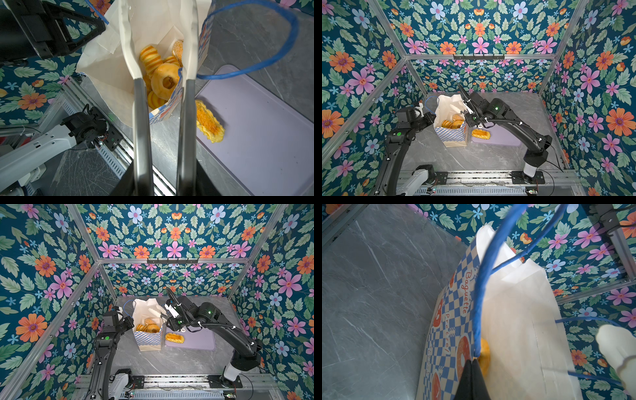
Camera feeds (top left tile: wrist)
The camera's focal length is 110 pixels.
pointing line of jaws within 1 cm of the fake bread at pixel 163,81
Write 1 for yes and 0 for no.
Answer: 0
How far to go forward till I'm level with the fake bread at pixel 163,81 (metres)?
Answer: Roughly 0.252 m
